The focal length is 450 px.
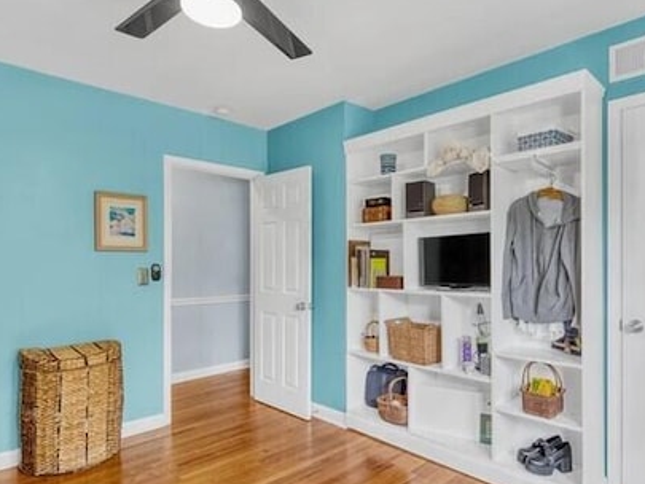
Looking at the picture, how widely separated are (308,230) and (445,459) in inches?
77.6

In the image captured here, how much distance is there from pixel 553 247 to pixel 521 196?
0.42 metres

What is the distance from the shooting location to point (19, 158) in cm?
316

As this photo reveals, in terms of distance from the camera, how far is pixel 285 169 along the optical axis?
13.7ft

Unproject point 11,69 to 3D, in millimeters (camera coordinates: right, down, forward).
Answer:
(-1915, -1068, 3162)

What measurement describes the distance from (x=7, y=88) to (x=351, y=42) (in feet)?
7.13

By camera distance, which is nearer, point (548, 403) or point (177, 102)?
point (548, 403)

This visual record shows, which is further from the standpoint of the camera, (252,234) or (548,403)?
(252,234)

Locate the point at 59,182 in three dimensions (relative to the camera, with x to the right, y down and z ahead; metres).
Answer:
(-1.73, -0.39, 3.30)

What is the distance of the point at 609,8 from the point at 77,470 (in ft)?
13.0

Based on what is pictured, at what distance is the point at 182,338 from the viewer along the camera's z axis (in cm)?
511

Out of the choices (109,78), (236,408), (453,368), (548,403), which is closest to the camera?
(548,403)

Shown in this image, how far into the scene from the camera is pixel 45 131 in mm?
3266

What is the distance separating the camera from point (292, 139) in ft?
13.6

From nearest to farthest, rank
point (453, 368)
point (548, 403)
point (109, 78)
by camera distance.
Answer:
1. point (548, 403)
2. point (453, 368)
3. point (109, 78)

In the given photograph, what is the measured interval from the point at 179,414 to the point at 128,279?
4.06 ft

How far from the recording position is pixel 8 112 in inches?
124

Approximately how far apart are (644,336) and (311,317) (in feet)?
7.75

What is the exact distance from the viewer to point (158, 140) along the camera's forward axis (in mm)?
3766

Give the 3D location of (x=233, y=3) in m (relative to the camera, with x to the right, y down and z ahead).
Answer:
(-0.30, -0.82, 1.68)

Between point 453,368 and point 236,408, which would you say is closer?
point 453,368

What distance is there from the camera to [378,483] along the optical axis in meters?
2.52

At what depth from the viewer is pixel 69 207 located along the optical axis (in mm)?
3332
